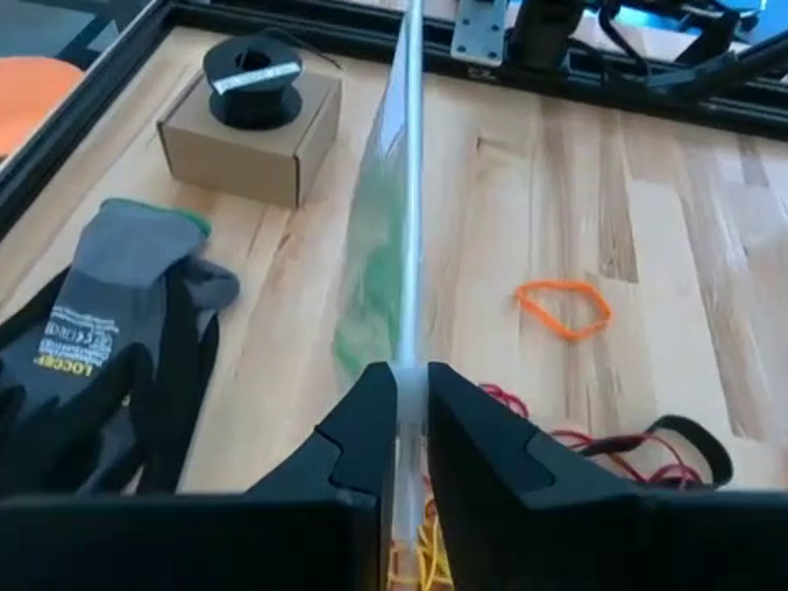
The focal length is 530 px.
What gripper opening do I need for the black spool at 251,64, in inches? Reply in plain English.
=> The true width of the black spool at 251,64 is 2.1in.
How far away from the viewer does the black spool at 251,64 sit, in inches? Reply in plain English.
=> Along the camera's viewing axis, the black spool at 251,64 is 14.5in out.
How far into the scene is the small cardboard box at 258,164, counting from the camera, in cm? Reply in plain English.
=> Relative to the camera, the small cardboard box at 258,164 sits at a depth of 37.7cm.
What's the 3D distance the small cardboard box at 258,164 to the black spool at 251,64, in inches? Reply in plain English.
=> The direct distance between the small cardboard box at 258,164 and the black spool at 251,64 works out to 2.7in.
